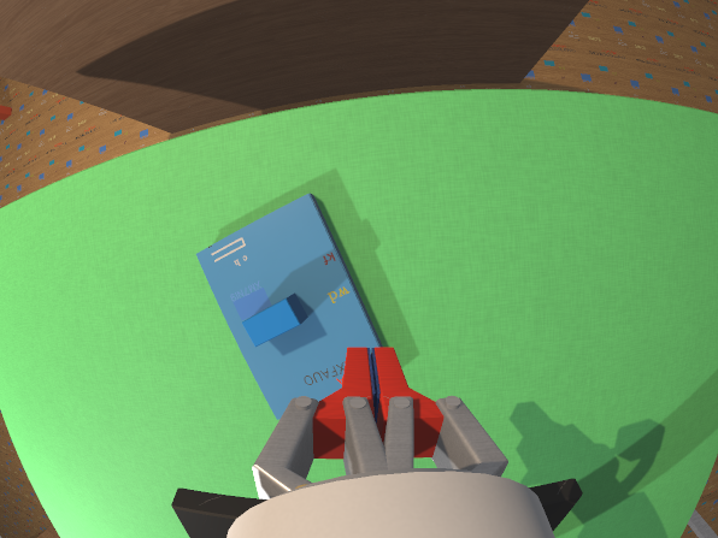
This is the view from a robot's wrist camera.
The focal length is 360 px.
Prompt: Depth estimate for the book at (277, 273), please.
(a) 6.8 cm
(b) 29.6 cm
(c) 61.7 cm
(d) 14.2 cm
Response: (b)

Prompt: Need depth of the block at (275, 320) from the camera.
(a) 27.3 cm
(b) 18.8 cm
(c) 12.9 cm
Response: (a)

Prompt: Which one is less deep in the scene, the spot at pixel (282, 358) or the spot at pixel (98, 429)?
(a) the spot at pixel (282, 358)
(b) the spot at pixel (98, 429)
Response: (a)

Prompt: In three-dimensional space, how far apart are the spot at pixel (282, 358) and the spot at pixel (375, 260)?
(a) 5.5 cm
(b) 11.6 cm
Response: (b)

Prompt: how far behind the spot at pixel (490, 312), depth-wise, is the spot at pixel (601, 24)?
(a) 62.8 cm
(b) 35.7 cm
(c) 20.3 cm
(d) 11.6 cm
Response: (a)

